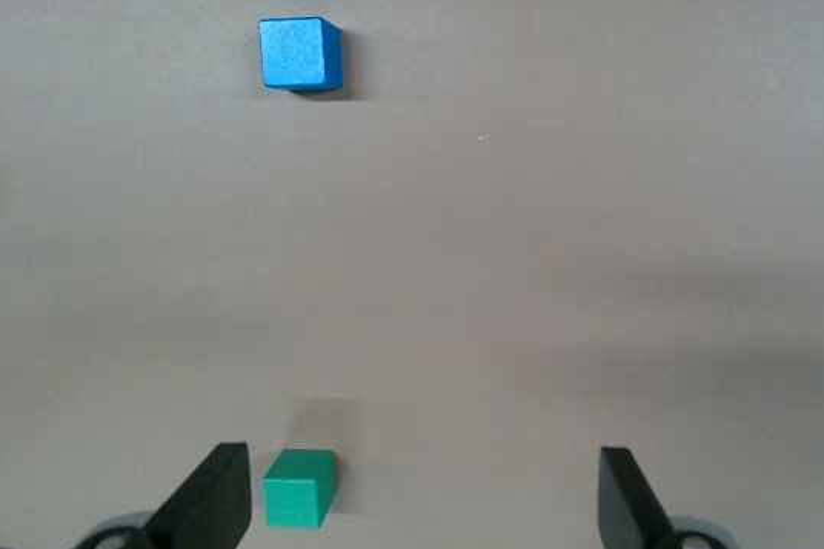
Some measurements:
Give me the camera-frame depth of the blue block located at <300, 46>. 44.4 centimetres.
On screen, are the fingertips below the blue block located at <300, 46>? Yes.
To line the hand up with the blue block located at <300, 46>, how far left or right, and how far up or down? 11.3 centimetres to the left / 17.5 centimetres up.
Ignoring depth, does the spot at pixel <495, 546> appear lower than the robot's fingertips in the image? Yes.
